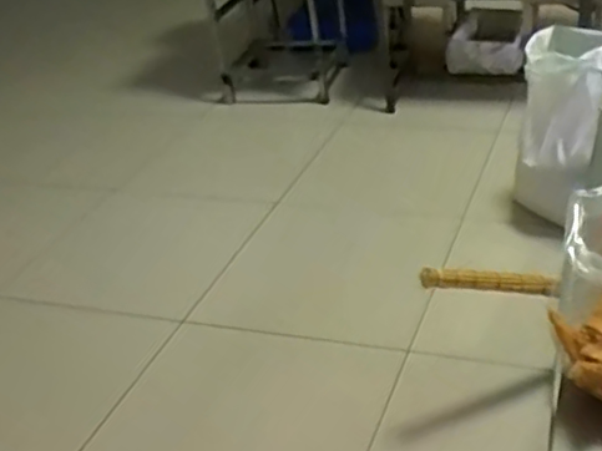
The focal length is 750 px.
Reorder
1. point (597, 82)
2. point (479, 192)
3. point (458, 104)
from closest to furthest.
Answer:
point (597, 82), point (479, 192), point (458, 104)

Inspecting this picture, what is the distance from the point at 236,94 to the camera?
9.544 feet

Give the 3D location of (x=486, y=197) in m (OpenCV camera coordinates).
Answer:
(0.533, -0.082, 2.120)

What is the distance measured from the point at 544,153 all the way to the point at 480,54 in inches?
36.25

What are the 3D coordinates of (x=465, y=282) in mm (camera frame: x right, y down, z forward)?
(309, 106, 1384)

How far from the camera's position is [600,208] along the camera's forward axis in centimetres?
68.8

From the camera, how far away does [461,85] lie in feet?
9.072

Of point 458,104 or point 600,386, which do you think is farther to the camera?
point 458,104

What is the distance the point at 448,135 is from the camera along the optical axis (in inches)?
97.47

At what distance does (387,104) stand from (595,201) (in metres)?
2.024

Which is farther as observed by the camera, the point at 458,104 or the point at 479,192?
the point at 458,104

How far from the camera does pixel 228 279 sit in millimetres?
2052

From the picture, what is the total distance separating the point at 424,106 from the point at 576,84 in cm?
91.8

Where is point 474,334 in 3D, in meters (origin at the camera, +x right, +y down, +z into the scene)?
(0.420, 0.264, 1.783)

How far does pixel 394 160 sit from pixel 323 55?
2.158ft

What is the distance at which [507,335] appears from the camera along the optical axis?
179.8 centimetres

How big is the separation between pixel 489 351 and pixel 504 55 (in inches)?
53.07

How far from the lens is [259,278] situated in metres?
2.097

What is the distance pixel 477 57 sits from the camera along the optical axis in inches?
106.15

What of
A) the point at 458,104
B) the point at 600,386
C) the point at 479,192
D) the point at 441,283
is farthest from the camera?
the point at 458,104

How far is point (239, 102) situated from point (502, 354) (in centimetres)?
152.5

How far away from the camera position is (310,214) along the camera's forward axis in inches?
85.54

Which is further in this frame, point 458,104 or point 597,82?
point 458,104
